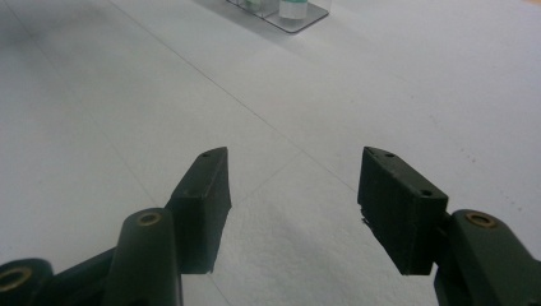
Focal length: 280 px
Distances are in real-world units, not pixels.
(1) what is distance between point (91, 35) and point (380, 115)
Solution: approx. 299 mm
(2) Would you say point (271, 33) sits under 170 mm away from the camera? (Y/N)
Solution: N
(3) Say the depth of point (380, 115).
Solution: approx. 202 mm
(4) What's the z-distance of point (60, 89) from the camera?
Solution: approx. 237 mm
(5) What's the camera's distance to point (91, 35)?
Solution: approx. 289 mm
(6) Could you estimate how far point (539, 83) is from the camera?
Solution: approx. 213 mm
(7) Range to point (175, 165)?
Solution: approx. 185 mm
